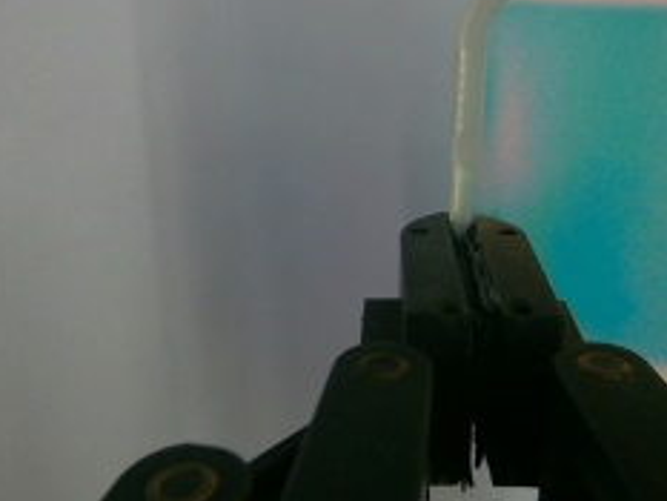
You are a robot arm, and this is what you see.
(1) Please tell me the depth of the spot at <150, 141> as seen from the camera. Give it in mm. Digits only.
Solution: 157
(2) How far is the spot at <221, 193> from me, looking through this camera in mm? Digits only.
Solution: 163
(3) Camera-to-spot at <239, 316> range in mm? Digits only.
Solution: 166
(4) what is distance of the spot at <198, 244> to the camera
Give it in mm. Digits only.
Solution: 162
(5) What's the camera's distance to the spot at <7, 113> in mm? Digits only.
Solution: 147
(6) How far off is the spot at <44, 281> from whoever took this picture in mm? Digits only.
Solution: 150
(7) How far from the spot at <7, 113> is the spot at <44, 281> in mm? Digits only.
Solution: 39
(8) Between the spot at <221, 193> and the spot at <150, 141>, how far is it in mm? Digits only.
Solution: 21
